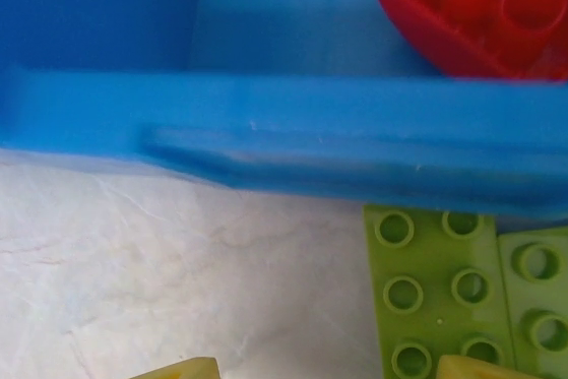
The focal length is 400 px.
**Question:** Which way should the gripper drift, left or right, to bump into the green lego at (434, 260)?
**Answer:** right

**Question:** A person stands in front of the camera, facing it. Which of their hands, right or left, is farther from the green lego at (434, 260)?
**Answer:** right

